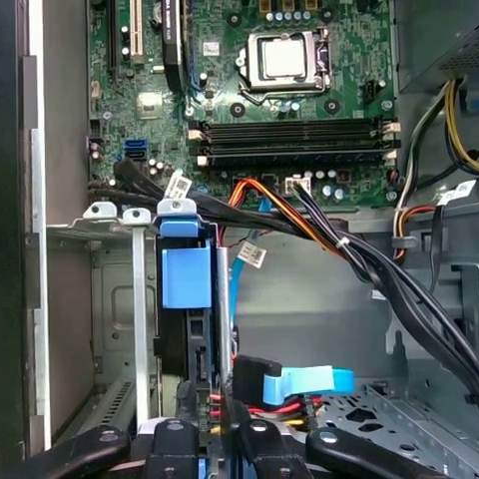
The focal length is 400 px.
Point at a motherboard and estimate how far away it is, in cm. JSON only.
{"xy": [220, 92], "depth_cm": 31.6}
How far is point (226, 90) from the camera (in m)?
0.316
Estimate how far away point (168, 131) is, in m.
0.315
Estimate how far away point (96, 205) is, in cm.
17.4
